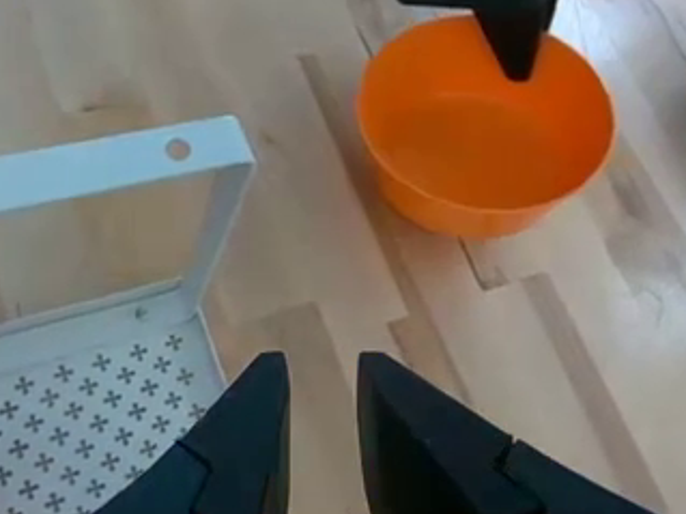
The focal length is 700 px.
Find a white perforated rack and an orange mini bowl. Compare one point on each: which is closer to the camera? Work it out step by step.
White perforated rack: at (29, 411), depth ≈ 27.8 cm
Orange mini bowl: at (487, 145), depth ≈ 37.0 cm
Comparison: 27.8 < 37.0
Answer: white perforated rack
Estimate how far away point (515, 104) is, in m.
0.373
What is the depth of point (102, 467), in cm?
27.7
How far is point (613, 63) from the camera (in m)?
0.445
